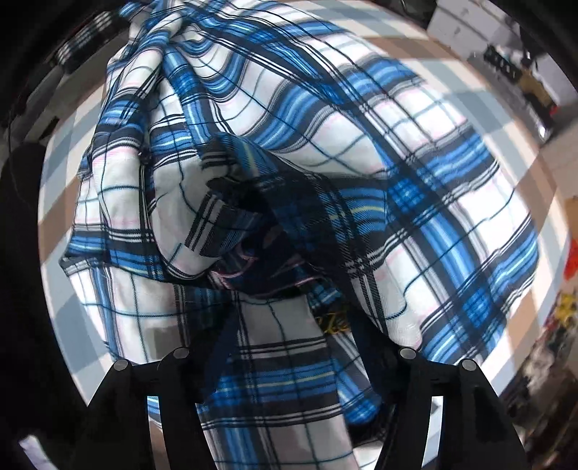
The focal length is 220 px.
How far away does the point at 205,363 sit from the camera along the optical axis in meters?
0.063

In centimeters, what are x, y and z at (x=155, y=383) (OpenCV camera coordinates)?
(-4.6, 4.2, 5.1)

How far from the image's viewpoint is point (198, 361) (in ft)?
0.206

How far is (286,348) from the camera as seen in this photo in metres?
0.105

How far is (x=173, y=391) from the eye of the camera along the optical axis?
0.047 meters

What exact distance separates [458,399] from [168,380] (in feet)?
0.298

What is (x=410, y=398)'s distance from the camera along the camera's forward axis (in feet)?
0.151

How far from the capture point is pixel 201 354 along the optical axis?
66mm

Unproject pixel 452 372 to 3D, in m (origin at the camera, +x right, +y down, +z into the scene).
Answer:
(0.056, 0.043, 0.056)

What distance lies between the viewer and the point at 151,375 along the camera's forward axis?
5.4cm

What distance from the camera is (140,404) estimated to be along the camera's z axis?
0.141 ft

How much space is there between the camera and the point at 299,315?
0.370 feet

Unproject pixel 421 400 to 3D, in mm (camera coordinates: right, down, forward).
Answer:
(35, 42, 44)
